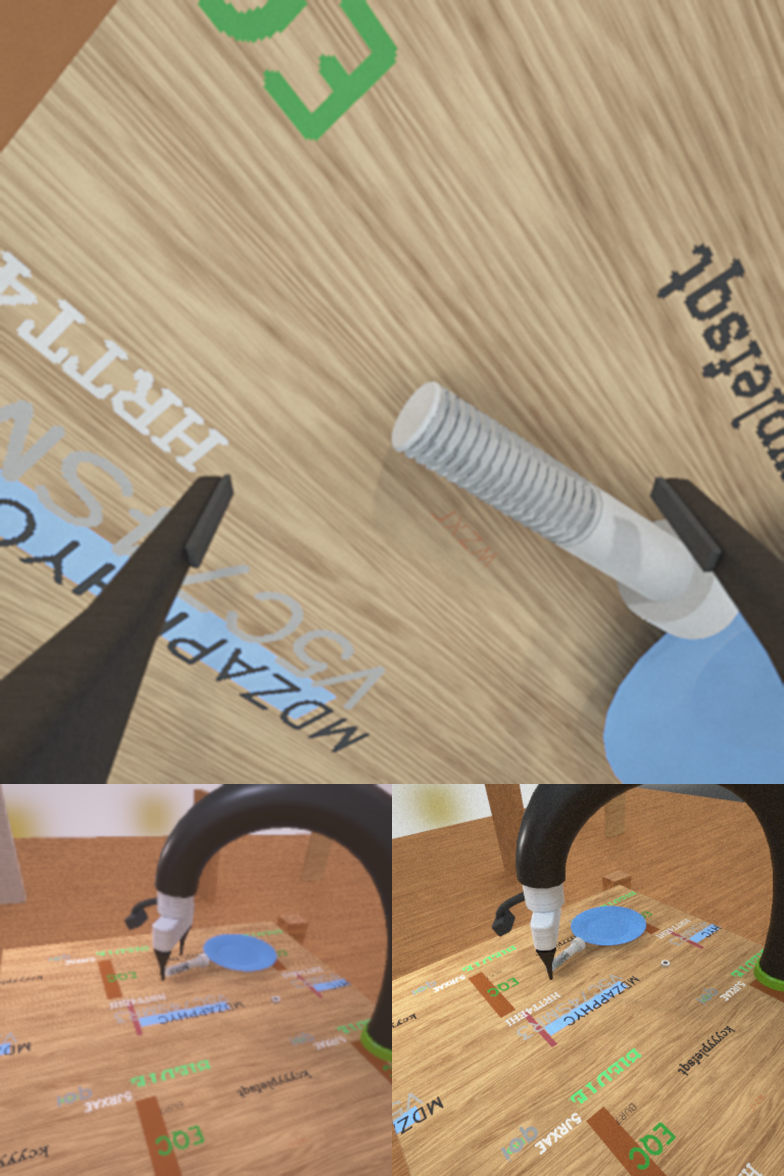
The camera sees the bolt at [565, 511] at a depth of 4.7 inches.
The depth of the point at [590, 154] is 4.1 inches.
Subtracting the depth of the point at [534, 328] from that of the point at [393, 647] gives 2.2 inches.
Relative to the camera, the point at [24, 490] sits at a depth of 5.7 inches.
